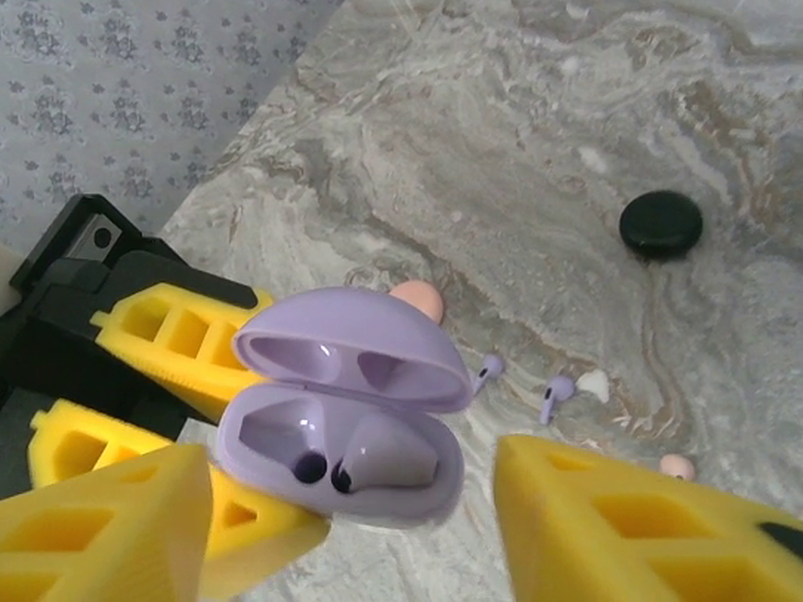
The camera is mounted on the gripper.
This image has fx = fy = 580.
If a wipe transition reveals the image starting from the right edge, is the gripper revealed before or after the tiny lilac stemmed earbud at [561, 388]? after
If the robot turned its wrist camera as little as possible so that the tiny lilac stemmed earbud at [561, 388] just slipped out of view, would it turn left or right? left
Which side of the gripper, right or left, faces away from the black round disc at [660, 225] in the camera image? left
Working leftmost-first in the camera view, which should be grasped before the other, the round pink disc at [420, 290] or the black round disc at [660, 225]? the round pink disc
